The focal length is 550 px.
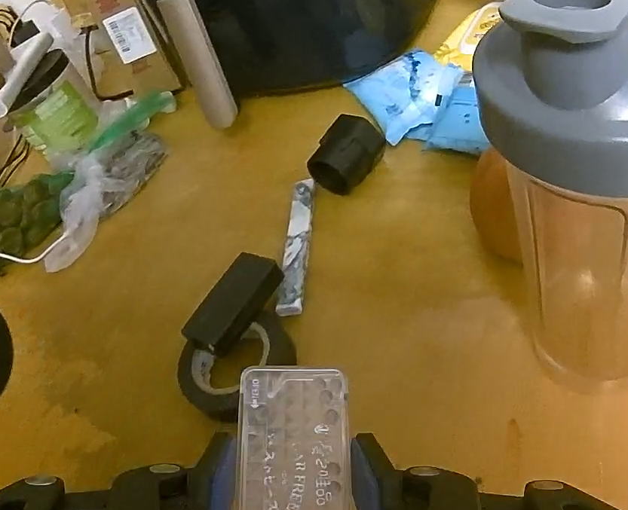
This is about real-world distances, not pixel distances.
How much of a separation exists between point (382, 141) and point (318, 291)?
12.4cm

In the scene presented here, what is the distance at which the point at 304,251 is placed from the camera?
385mm

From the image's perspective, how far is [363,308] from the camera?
0.347 metres

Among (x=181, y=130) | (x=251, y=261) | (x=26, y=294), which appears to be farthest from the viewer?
(x=181, y=130)

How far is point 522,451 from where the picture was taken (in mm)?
254

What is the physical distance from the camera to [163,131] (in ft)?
1.940

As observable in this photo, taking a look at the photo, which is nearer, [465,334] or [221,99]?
[465,334]

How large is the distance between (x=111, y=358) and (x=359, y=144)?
23.9 cm

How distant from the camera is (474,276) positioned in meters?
0.333

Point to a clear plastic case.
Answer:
[293, 475]

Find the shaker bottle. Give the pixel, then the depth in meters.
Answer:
[602,212], 0.162 meters

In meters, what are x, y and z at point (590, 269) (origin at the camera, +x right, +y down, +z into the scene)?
(0.101, 0.003, 0.190)

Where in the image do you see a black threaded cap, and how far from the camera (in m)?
(346, 155), 0.395 m

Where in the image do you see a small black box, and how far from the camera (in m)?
(233, 302), 0.340 m

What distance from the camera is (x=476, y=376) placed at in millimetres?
291

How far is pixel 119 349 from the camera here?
1.312ft

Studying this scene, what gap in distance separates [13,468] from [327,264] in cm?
28.2

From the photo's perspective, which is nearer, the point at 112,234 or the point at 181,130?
the point at 112,234

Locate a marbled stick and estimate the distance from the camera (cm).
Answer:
[299, 245], 38.6 cm

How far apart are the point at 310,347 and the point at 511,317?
0.121 metres

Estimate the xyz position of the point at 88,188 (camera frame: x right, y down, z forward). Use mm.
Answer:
(-220, -69, 523)

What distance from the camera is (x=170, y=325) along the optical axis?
396 millimetres
